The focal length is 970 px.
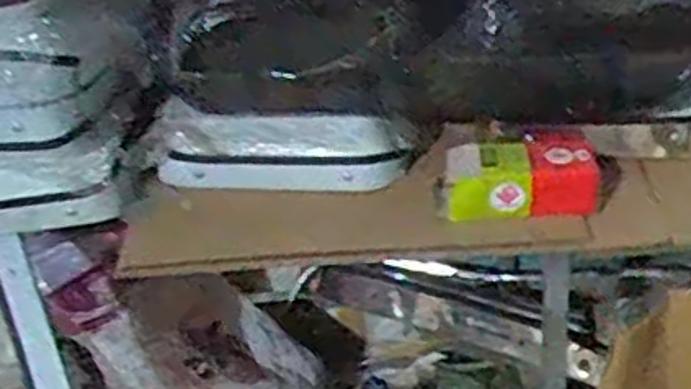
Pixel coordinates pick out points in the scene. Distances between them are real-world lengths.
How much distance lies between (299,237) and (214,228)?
10.5cm

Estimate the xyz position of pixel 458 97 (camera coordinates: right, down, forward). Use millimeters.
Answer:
(125, -108, 1076)

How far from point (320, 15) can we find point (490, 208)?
0.912ft

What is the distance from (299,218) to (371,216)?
79 mm

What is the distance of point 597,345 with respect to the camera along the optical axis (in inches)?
56.01

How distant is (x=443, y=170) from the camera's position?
107.8 cm

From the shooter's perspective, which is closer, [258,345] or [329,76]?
[329,76]

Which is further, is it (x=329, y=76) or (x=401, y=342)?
(x=401, y=342)

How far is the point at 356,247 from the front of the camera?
101.2 centimetres

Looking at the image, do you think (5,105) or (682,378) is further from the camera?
(682,378)

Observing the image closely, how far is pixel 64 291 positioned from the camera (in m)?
1.309

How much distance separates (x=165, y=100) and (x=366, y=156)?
9.15 inches

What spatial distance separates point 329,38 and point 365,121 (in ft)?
0.333

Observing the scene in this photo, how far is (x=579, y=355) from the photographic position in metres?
1.458

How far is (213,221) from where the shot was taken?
107.1cm

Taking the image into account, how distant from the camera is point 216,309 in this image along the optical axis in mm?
1509

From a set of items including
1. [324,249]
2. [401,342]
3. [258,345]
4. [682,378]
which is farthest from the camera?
[401,342]

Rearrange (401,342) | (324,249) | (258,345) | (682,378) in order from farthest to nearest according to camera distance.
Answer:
(401,342) > (258,345) > (682,378) > (324,249)

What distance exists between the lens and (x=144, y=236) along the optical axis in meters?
1.038

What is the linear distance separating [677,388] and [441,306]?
49.9 centimetres

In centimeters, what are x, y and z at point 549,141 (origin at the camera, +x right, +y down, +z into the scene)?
(22.9, -6.0, 107.7)

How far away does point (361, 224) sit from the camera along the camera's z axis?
3.382ft

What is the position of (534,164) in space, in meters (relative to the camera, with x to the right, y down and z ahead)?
(0.202, -0.032, 1.027)
